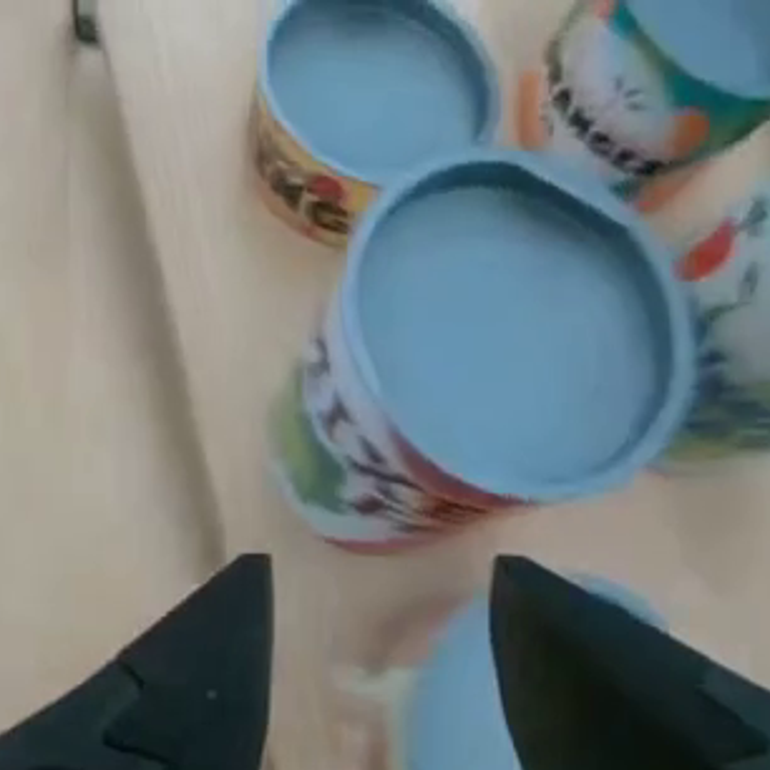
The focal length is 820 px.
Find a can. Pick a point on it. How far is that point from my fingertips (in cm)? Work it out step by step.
Where the fingertips would meet: at (382, 590), depth ≈ 10.9 cm
Can: at (376, 84), depth ≈ 20.4 cm
Forward = object depth - fingertip depth = 20.4 - 10.9 = 9.5 cm
Right of the fingertips ≈ 0.8 cm
Down from the fingertips ≈ -11.1 cm
Straight-line distance = √(forward² + right² + down²) = √(9.5² + 0.8² + (-11.1)²) = 14.6 cm
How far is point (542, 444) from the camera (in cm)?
13.9
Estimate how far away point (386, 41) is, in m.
0.206
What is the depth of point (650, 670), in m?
0.069
